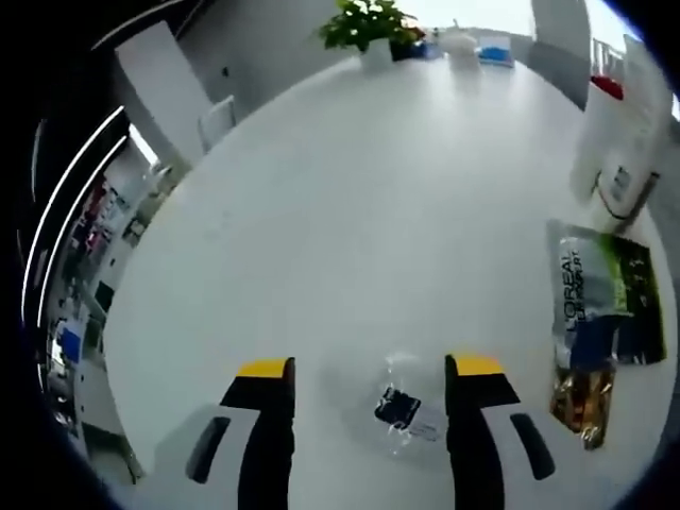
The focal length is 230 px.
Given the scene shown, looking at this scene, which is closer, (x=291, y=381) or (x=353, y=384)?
(x=291, y=381)

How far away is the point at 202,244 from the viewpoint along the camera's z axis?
0.881ft

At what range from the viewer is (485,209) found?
16.8cm

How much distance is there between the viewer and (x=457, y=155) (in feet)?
0.700

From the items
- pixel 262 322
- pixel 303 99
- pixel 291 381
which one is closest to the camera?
pixel 291 381

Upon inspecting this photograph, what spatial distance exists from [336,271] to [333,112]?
38.5 cm

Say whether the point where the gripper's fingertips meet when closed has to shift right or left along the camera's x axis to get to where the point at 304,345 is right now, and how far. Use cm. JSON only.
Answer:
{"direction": "left", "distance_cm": 3.9}

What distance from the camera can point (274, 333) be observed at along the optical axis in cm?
16.4

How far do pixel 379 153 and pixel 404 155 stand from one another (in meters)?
0.032

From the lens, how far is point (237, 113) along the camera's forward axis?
2105mm

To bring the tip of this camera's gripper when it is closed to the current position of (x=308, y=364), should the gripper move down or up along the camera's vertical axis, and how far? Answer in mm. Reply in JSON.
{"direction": "down", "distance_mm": 22}

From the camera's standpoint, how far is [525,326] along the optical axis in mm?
114

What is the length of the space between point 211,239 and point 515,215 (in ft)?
1.177

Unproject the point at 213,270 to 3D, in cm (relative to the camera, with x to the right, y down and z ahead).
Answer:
(-18.0, 1.0, 22.9)

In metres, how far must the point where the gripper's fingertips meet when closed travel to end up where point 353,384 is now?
0.028

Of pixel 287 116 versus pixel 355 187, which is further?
pixel 287 116

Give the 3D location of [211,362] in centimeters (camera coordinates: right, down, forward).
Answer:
(-14.2, 9.5, 16.3)

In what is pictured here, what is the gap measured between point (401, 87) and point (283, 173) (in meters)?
0.352

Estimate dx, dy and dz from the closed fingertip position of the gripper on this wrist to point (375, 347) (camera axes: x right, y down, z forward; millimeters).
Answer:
(11, 5, 14)

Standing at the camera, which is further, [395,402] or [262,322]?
[262,322]

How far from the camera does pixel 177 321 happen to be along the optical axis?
20.5cm

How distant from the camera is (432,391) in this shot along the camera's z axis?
0.374ft

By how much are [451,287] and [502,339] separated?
0.051m

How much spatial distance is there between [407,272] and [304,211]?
131 mm

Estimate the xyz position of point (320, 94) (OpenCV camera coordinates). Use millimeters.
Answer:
(-129, -515, 543)

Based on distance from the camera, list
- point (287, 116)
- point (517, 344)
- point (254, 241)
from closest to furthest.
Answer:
1. point (517, 344)
2. point (254, 241)
3. point (287, 116)

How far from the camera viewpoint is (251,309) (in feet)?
0.597
